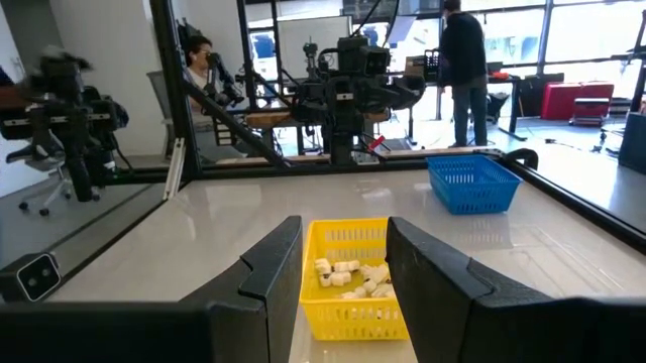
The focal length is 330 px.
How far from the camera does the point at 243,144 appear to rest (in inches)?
38.15

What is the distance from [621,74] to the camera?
313.9cm

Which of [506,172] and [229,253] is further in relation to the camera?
[506,172]

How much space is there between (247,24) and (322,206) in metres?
2.26

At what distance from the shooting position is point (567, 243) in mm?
453

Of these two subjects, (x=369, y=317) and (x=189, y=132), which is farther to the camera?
(x=189, y=132)

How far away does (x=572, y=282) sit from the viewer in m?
0.37

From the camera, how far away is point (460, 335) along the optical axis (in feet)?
0.21

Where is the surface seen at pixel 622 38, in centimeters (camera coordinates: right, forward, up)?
(290.0, 314.7, 136.3)

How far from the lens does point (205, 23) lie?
9.710 feet

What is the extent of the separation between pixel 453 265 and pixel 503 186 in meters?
0.52

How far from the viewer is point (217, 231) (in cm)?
58.3

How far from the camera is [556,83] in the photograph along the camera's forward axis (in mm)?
3242

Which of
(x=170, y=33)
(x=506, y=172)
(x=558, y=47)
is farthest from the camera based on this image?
(x=558, y=47)

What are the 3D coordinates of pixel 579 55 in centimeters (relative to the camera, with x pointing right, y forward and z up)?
(254.9, 321.0, 122.6)

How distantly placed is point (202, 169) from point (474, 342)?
0.88 m

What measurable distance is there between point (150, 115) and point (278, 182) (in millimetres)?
2976

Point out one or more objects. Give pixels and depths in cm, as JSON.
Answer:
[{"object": "cream trinkets", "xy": [347, 274], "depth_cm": 38.7}]
